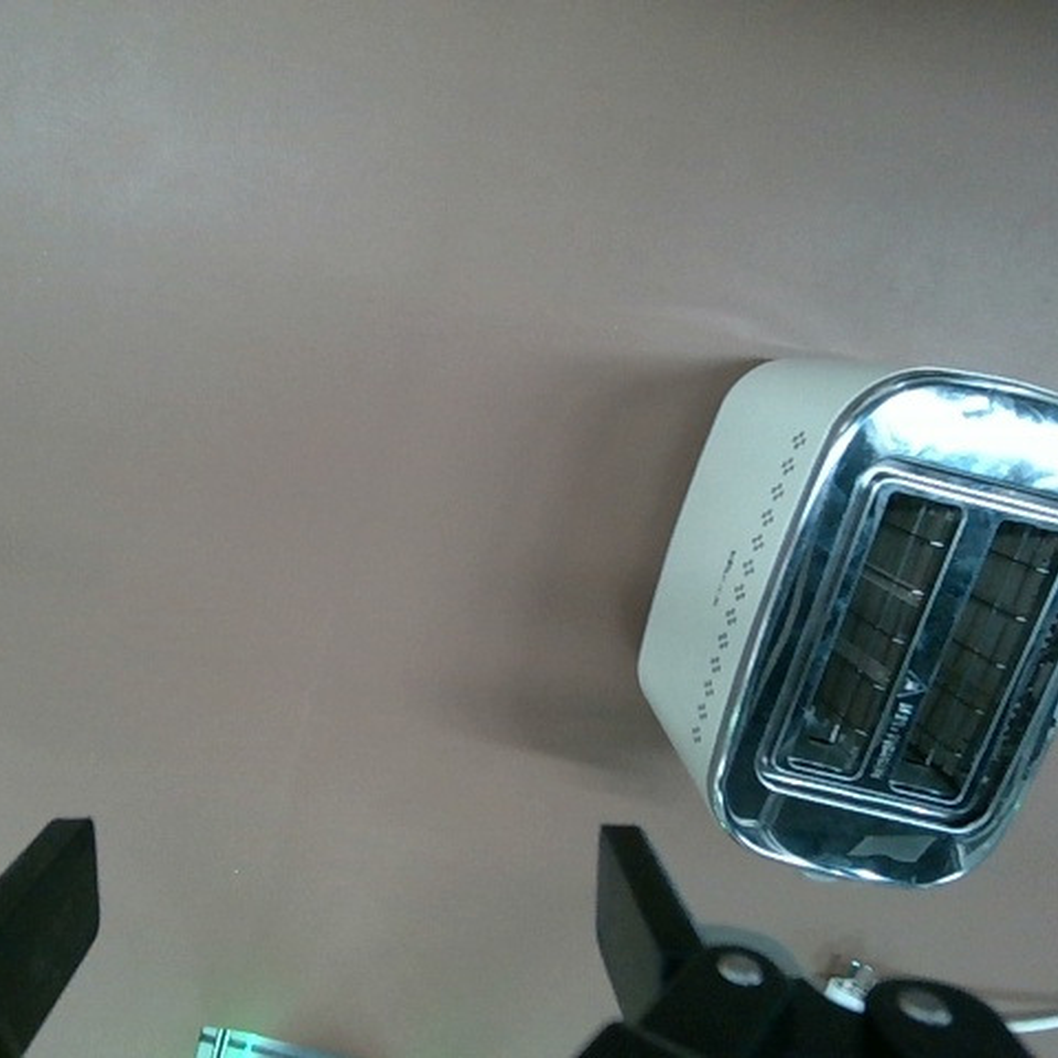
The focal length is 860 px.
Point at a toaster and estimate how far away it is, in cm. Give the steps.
Location: (878, 611)
Edges: (793, 862), (957, 370)
Apparent size = √((957 − 793)² + (862 − 370)²) = 519 px
Actual size ≈ 24.5 cm
Depth = focal length × actual size ÷ apparent size = 860 × 24.5 ÷ 519 = 40.6 cm
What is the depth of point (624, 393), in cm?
54.5
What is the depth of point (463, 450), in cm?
55.5
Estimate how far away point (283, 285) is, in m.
0.533
